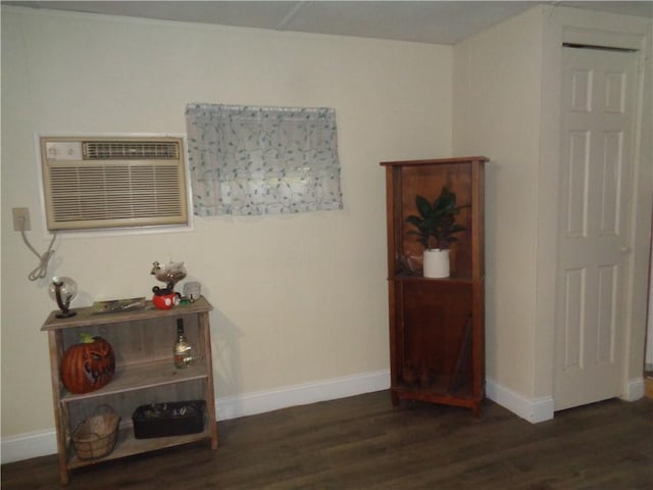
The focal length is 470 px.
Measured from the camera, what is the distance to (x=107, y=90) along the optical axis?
250 centimetres

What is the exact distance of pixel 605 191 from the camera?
9.12ft

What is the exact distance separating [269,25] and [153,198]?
1196 mm

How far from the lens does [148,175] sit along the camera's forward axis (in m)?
2.58

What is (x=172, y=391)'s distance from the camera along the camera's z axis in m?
2.76

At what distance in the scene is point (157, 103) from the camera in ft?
8.48

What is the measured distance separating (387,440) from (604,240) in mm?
1757

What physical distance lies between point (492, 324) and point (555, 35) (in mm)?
1720

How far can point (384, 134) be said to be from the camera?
10.1 feet

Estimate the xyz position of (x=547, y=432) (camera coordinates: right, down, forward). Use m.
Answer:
(1.24, 1.06, 2.62)

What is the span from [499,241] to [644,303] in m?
1.03

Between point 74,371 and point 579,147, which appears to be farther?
point 579,147

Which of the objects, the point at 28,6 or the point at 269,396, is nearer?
the point at 28,6

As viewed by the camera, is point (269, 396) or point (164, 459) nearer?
point (164, 459)

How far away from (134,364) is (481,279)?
2051mm

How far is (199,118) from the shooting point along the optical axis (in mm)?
2643

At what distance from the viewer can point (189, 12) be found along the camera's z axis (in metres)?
2.47

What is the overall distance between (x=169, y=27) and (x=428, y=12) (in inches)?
56.3

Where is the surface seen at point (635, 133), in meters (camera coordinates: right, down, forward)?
(1.85, -0.67, 2.79)

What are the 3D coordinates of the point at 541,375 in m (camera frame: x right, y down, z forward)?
(1.25, 0.76, 2.71)

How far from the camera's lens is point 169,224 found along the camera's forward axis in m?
2.66
